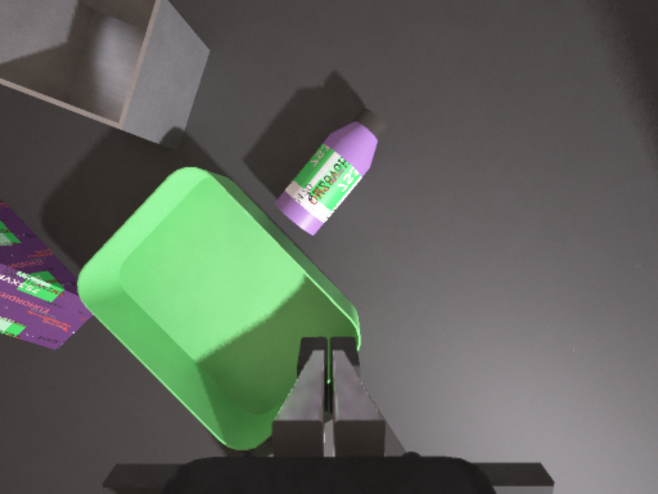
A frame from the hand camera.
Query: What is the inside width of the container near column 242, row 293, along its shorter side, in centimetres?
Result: 15.6
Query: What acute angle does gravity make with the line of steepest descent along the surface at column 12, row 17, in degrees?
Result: 0
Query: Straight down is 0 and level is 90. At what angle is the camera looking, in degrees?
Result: 6
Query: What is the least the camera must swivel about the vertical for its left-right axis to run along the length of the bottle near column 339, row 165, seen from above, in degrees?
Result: 50
